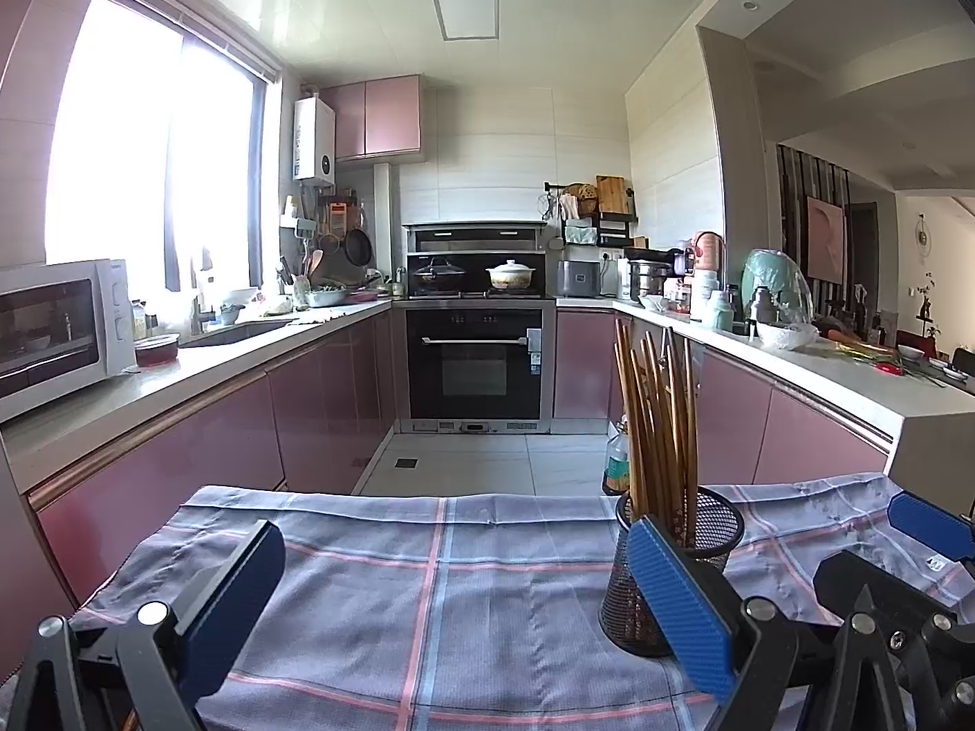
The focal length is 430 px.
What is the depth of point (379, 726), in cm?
19.3
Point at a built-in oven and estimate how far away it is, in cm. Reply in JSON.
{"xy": [477, 357], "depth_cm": 235.8}
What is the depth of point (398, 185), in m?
2.59
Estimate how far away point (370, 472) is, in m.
2.04
